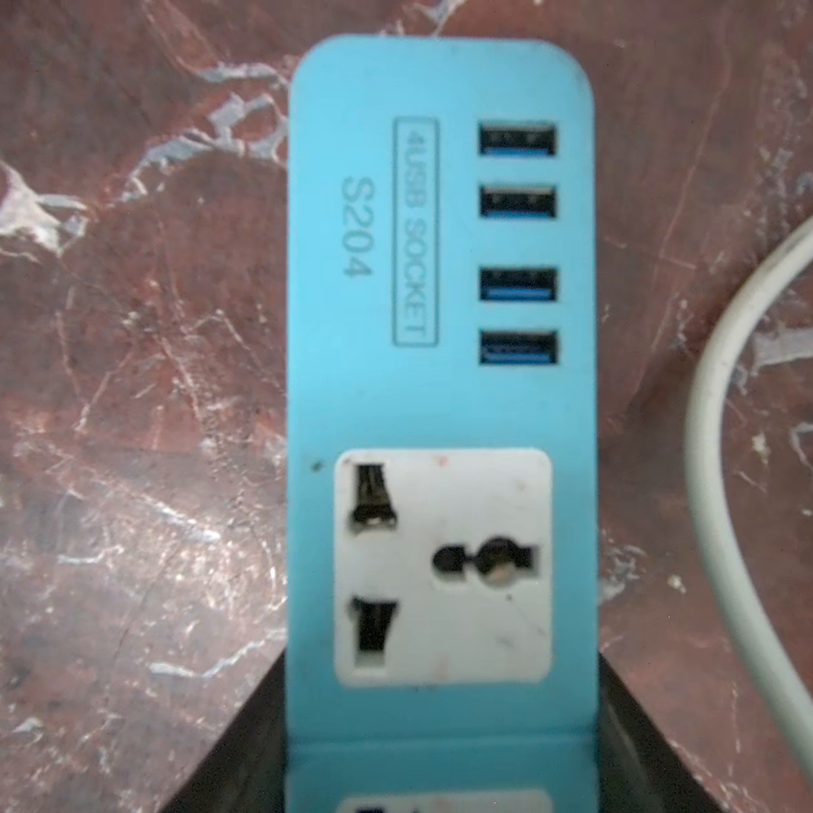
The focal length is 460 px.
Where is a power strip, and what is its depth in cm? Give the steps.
Position in the image: (444, 532)
Endpoints: (288, 424), (595, 424)
Size in the image = 595 - 288 = 307 px
True size ≈ 4.8 cm
Distance from the camera = focal length × true size / size in the image = 460 × 4.8 / 307 = 7.2 cm
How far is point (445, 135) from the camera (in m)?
0.072
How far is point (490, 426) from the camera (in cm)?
7.1
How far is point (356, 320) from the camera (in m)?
0.071
